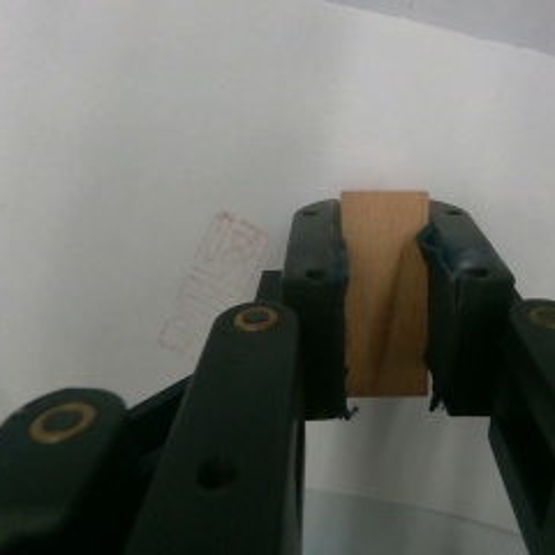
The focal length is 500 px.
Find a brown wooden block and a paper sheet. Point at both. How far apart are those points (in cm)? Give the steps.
Brown wooden block: at (382, 213), depth ≈ 9.6 cm
Paper sheet: at (172, 114), depth ≈ 10.5 cm
Gap across the image ≈ 4.9 cm
Depth gap = 10.5 − 9.6 = 0.9 cm
Straight-line distance = √(gap across the image² + depth gap²) = √(4.9² + 0.9²) = 5.0 cm
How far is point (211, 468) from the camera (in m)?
0.053
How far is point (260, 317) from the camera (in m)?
0.077
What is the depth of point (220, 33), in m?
0.104
